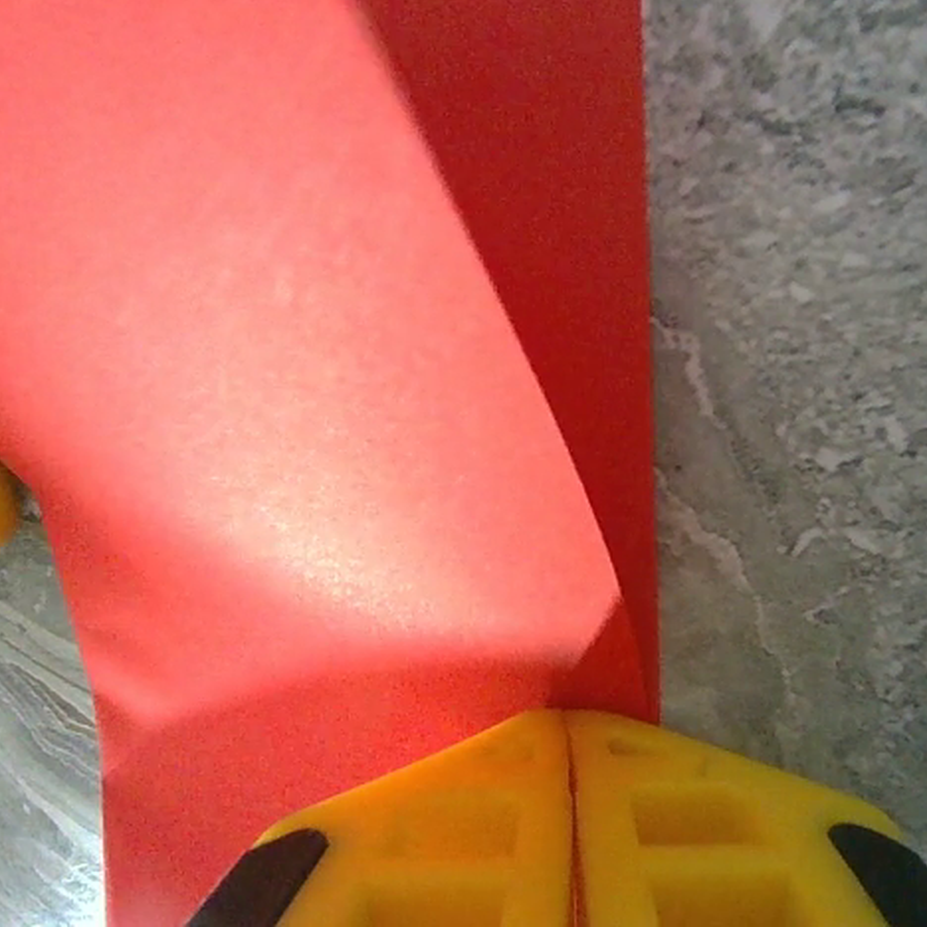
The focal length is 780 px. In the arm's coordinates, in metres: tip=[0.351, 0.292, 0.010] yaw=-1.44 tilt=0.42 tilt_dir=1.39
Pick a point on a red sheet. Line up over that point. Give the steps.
Red sheet: at (308, 377)
Where the gripper would land: (581, 745)
Error right in the image ≈ -0.030 m
Error up in the image ≈ 0.044 m
Image right, in the arm's axes = (cos(yaw), sin(yaw)) = (cos(-1.44), sin(-1.44)) = (0.130, -0.991)
Image up, in the arm's axes = (-sin(yaw), cos(yaw)) = (0.991, 0.130)
Move = error right × image right + error up × image up = -0.030 × (0.130, -0.991) + 0.044 × (0.991, 0.130) = (0.040, 0.035) m
Target = tip + move = (0.351, 0.292) + (0.040, 0.035) = (0.391, 0.327) m
Length of the move = √(0.040² + 0.035²) = 0.053 m
Lined up before the move (within 0.02 m)? 0.053 ≥ 0.02, so no
